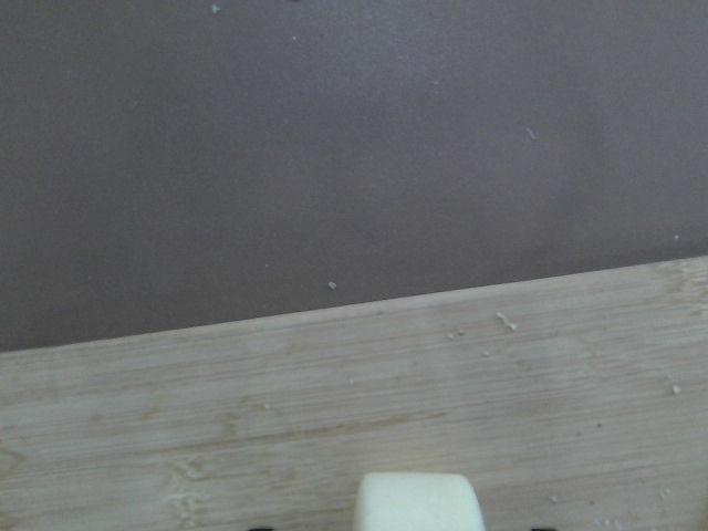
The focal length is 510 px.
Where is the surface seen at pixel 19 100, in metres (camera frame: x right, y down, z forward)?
(-0.132, -0.065, 0.201)

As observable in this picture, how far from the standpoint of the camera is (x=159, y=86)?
0.200 metres

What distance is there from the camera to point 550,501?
0.164m

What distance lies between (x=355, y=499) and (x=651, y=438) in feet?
0.320

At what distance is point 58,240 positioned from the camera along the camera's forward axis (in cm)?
19.5

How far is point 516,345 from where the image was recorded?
0.169 metres

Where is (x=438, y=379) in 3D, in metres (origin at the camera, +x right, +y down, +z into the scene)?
(0.027, 0.038, 0.169)

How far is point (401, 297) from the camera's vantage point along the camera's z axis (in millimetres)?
189

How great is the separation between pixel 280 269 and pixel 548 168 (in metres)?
0.108

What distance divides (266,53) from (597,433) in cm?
18.1

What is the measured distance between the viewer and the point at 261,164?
0.196m

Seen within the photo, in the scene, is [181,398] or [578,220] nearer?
[181,398]

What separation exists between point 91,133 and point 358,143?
104 millimetres

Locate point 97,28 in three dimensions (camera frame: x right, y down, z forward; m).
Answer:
(-0.102, -0.094, 0.203)

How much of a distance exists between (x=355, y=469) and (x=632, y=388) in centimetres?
9.4

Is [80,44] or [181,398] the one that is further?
[80,44]

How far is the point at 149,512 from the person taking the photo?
0.166m

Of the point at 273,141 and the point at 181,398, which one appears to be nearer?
the point at 181,398

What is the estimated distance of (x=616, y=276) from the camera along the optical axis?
0.562ft

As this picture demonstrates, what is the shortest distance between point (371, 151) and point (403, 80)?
0.100 feet

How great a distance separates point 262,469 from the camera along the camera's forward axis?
0.548 feet
